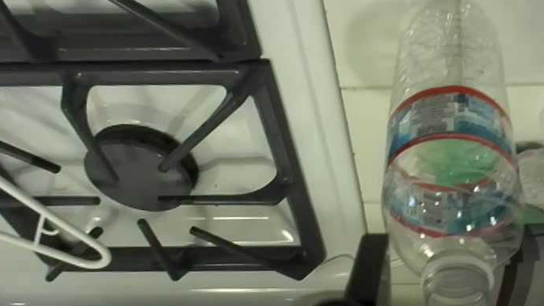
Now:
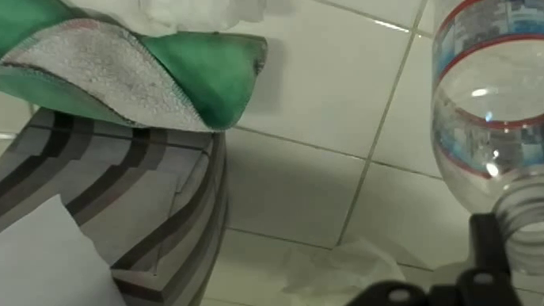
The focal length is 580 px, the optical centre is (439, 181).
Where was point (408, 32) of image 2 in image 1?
out of view
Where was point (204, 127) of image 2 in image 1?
out of view
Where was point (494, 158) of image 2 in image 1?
out of view
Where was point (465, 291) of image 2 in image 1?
on the gripper
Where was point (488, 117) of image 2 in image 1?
out of view
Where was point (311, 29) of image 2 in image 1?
out of view
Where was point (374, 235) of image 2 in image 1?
out of view
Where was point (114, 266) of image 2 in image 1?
out of view
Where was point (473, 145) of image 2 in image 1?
out of view
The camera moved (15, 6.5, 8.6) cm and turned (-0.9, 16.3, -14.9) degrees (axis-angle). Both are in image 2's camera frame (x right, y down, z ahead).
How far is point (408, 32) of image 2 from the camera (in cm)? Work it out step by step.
Match in image 1: out of view, so can't triangulate
Depth by eye ≈ 35.0 cm
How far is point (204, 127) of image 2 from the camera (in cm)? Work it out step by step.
Match in image 1: out of view, so can't triangulate
Depth by eye ≈ 35.8 cm
